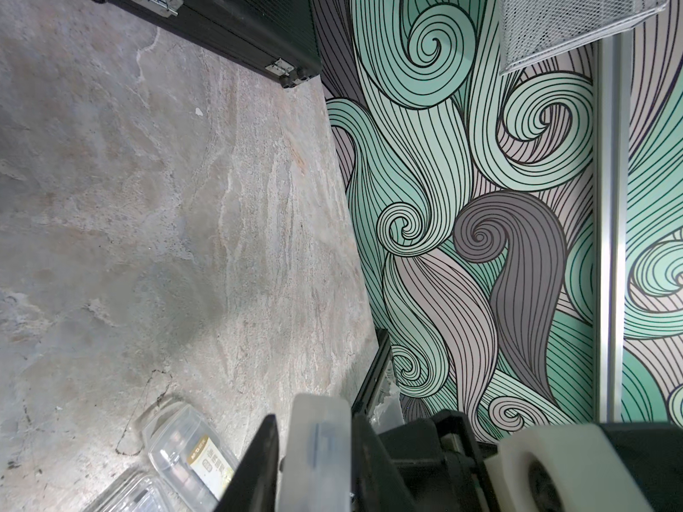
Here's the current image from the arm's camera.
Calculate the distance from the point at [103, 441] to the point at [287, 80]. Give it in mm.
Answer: 402
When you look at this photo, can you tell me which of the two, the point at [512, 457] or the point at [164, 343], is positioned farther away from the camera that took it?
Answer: point at [164, 343]
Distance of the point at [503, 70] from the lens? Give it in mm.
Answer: 429
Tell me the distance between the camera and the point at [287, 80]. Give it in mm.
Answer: 380
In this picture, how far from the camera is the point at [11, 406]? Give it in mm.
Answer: 141
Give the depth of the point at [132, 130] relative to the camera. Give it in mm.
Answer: 219
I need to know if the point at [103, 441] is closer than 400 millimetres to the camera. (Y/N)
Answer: Y
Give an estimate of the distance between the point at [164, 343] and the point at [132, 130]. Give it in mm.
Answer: 164
